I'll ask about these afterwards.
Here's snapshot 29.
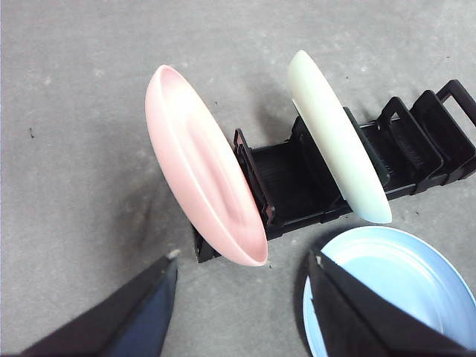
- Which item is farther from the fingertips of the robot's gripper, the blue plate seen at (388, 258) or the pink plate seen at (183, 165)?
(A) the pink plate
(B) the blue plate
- B
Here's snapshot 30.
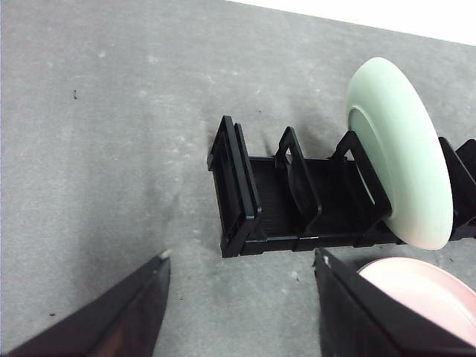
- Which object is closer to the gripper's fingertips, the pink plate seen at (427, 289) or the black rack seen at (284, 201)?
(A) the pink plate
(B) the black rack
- B
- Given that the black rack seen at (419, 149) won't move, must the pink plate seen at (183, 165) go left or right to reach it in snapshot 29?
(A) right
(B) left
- A
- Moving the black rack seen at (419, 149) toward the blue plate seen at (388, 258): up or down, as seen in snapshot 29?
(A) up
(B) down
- B
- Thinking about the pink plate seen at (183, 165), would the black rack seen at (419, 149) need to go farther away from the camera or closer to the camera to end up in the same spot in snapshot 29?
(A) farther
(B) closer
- B
